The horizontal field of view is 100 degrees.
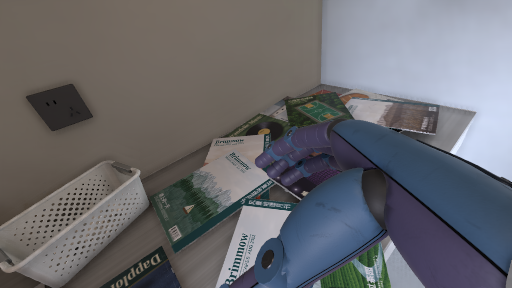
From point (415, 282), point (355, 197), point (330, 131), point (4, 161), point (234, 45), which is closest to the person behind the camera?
point (355, 197)

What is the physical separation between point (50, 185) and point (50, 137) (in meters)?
0.126

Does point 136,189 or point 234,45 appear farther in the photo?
point 234,45

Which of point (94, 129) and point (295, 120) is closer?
point (94, 129)

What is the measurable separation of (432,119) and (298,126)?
40.3cm

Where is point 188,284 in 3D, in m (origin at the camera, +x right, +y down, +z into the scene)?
(-0.124, 0.259, 0.399)

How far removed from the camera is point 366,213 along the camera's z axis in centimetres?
7.6

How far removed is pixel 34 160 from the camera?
502 millimetres

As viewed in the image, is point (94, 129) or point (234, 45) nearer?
point (94, 129)

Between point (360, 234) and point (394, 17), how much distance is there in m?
0.957

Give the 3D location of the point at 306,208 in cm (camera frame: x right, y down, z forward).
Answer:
(2.1, 2.6, 8.8)

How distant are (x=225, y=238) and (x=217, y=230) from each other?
0.030 m

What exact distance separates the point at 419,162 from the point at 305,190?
1.537 ft

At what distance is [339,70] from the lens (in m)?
1.019

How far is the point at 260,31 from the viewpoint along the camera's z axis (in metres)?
0.781

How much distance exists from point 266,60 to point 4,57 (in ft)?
2.282

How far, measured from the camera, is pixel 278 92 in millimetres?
950

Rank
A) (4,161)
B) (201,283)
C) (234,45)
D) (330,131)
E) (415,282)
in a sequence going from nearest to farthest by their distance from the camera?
(330,131) → (201,283) → (4,161) → (234,45) → (415,282)

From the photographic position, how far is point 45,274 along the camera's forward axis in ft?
1.302

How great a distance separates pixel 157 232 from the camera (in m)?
0.505

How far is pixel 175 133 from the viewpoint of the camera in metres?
0.704

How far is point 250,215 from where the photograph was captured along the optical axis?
49.0cm

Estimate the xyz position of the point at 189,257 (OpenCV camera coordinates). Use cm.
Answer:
(-13.6, 23.2, 44.3)
